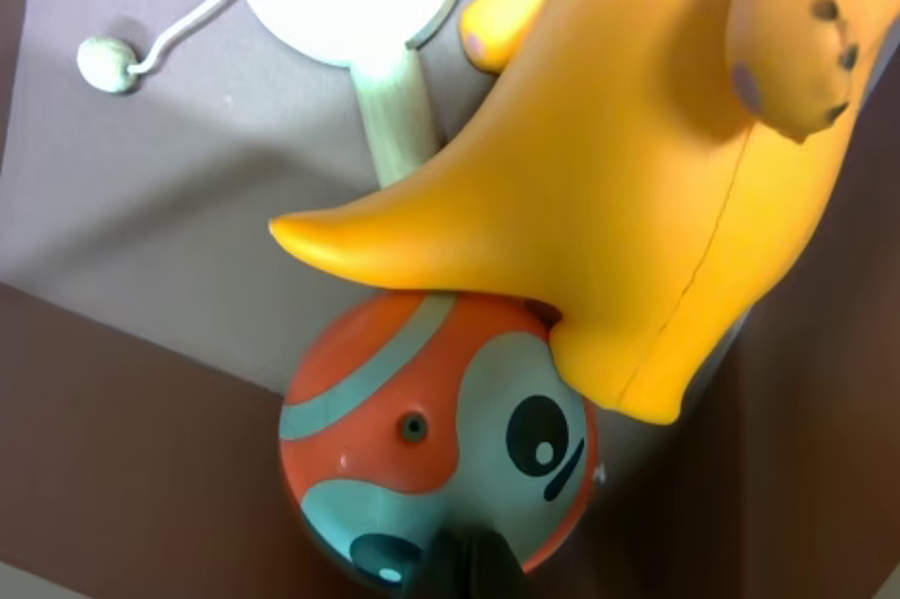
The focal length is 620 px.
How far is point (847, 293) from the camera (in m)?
0.115
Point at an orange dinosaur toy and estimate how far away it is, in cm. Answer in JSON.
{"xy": [619, 199], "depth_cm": 8.9}
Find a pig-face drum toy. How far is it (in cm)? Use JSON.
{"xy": [439, 427], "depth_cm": 9.5}
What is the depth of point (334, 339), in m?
0.105
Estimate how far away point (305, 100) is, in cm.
14.5
